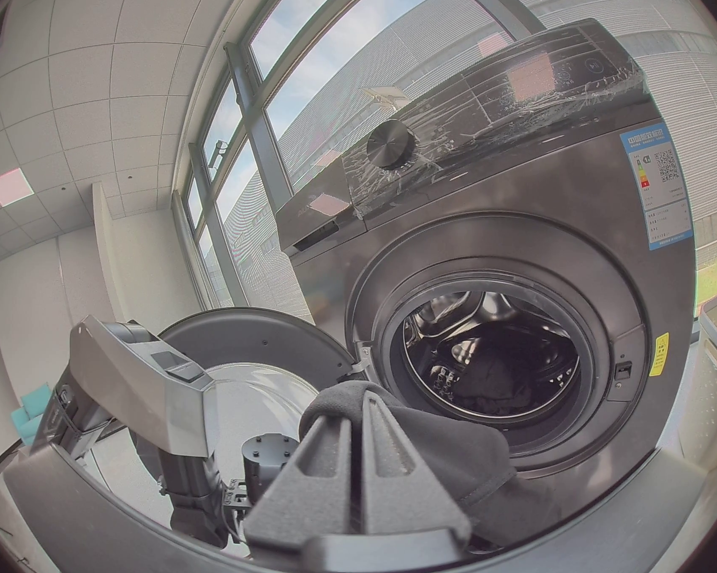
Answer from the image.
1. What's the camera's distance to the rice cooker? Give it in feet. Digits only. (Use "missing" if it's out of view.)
missing
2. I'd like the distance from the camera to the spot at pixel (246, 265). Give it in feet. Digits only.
6.7
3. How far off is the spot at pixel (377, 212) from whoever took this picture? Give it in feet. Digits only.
0.9
